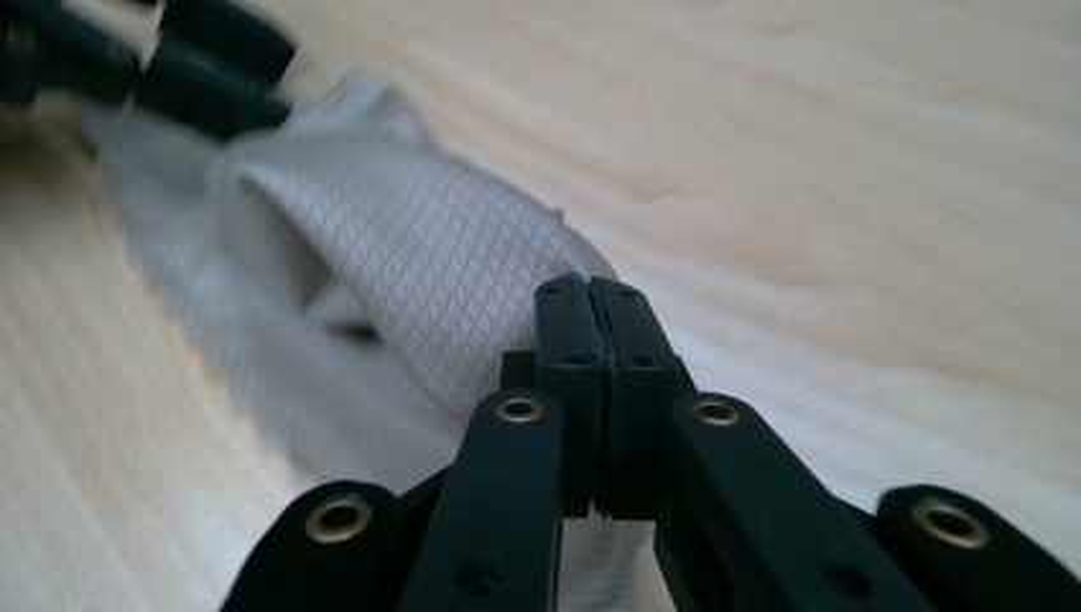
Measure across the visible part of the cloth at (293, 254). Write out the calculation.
Actual size: about 10.4 cm
Edge pixels: (207, 353), (413, 117)
Apparent size = sqrt((413 - 207)^2 + (353 - 117)^2) = 313 px
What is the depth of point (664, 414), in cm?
7.8
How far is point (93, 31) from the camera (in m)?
0.16
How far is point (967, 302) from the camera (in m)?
0.15
